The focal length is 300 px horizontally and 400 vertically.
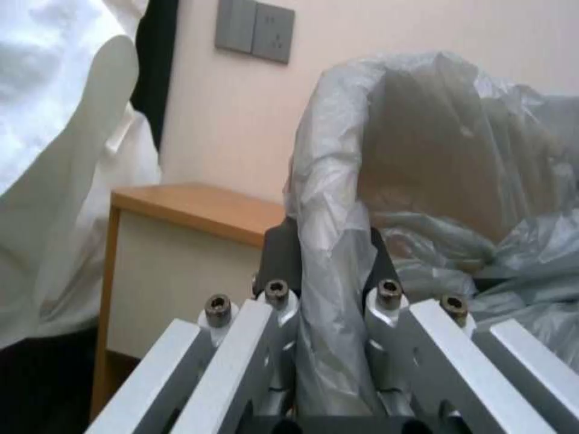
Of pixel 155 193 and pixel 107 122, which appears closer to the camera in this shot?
pixel 107 122

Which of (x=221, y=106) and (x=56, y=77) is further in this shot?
(x=221, y=106)

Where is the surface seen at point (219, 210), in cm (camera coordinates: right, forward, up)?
(-10.0, 41.7, 0.7)

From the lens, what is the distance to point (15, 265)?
235 mm

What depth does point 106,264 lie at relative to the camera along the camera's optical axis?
37.3cm

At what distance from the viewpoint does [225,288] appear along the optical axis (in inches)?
14.41

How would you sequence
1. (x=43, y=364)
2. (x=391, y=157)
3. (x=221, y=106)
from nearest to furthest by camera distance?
(x=391, y=157) → (x=43, y=364) → (x=221, y=106)

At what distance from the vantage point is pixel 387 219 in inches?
6.04

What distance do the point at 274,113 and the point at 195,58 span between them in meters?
0.201

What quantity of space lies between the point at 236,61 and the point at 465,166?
0.616 meters

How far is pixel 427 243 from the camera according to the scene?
0.155m

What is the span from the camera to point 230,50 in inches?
26.05

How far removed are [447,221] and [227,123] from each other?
591mm

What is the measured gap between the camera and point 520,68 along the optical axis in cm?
64.2

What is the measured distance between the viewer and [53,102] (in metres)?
0.152

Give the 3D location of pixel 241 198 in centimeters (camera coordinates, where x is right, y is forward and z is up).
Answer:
(-10.1, 62.2, 2.9)

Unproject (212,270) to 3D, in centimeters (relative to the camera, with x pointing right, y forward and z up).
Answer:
(-9.5, 36.4, -5.1)

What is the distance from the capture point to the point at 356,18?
647 mm

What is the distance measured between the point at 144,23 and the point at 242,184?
12.29 inches

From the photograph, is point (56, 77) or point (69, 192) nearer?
point (56, 77)

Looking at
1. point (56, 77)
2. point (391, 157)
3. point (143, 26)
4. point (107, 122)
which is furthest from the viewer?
point (143, 26)

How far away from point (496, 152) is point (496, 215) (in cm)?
3.3

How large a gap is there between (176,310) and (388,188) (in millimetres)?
314
